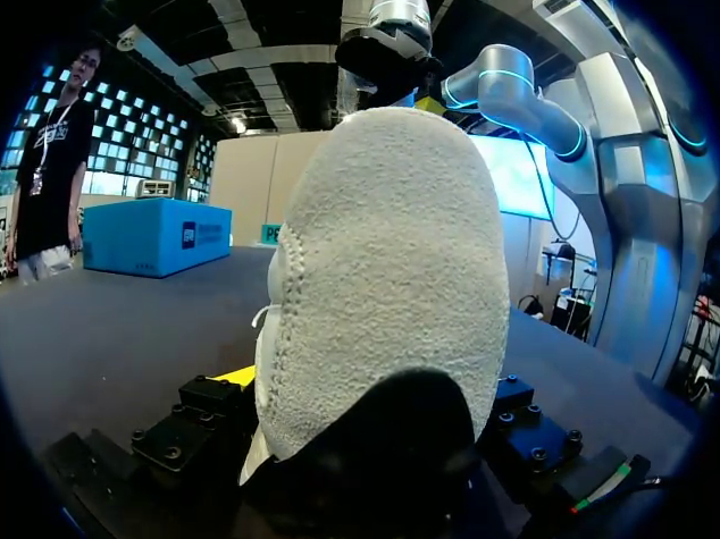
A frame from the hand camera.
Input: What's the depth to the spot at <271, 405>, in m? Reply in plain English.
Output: From where the picture was taken, the spot at <271, 405> is about 0.053m away.
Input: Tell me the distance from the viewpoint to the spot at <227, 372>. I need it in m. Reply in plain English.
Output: The picture puts the spot at <227, 372> at a depth of 0.134m.
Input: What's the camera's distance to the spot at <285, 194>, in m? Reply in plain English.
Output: Relative to the camera, the spot at <285, 194> sits at a depth of 2.276m.
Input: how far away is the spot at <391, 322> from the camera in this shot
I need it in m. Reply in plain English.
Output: The camera is separated from the spot at <391, 322> by 0.051m.
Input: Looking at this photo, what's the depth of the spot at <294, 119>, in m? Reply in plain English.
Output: Relative to the camera, the spot at <294, 119> sits at a depth of 5.048m.
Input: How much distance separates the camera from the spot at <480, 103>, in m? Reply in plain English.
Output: The distance between the lens and the spot at <480, 103> is 0.346m.
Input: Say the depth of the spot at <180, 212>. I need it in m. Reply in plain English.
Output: From the viewpoint of this photo, the spot at <180, 212> is 0.358m away.
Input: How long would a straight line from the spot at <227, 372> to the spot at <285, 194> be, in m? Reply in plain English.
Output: Going straight from the spot at <227, 372> to the spot at <285, 194> covers 2.392m.
